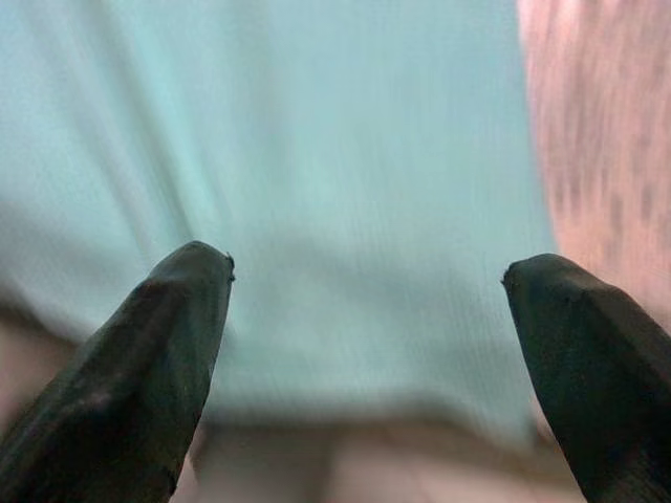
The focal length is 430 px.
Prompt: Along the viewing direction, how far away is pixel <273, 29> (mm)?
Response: About 168 millimetres

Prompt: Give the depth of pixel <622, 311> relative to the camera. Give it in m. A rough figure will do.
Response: About 0.07 metres

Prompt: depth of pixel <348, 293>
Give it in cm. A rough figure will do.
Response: About 17 centimetres

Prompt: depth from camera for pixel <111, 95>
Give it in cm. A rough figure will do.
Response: About 15 centimetres

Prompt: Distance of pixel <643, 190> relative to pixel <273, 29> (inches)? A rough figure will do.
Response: About 6 inches

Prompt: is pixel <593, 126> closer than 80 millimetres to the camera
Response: No

